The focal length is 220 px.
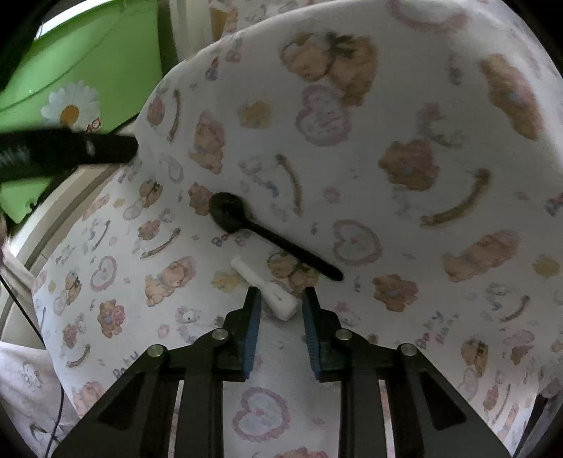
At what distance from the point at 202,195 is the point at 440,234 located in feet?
0.565

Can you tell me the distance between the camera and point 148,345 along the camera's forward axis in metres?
0.113

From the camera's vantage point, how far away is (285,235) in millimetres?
150

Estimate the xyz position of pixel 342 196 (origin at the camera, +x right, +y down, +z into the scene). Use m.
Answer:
(0.031, -0.021, 0.104)

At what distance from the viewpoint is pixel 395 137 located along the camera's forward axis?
0.222ft

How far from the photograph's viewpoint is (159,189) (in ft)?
0.636

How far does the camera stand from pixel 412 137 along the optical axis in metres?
0.063

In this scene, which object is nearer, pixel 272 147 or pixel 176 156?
pixel 272 147

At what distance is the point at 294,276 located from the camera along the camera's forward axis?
145 mm

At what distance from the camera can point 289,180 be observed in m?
0.118

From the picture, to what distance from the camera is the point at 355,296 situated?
0.440 ft

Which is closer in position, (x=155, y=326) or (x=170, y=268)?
(x=155, y=326)

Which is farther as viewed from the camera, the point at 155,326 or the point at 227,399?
the point at 155,326

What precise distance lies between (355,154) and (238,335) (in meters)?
0.087

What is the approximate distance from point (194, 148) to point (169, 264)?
8.8 cm

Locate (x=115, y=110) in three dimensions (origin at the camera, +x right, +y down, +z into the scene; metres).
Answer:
(-0.288, -0.219, 0.242)

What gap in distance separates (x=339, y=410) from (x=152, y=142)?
240 millimetres

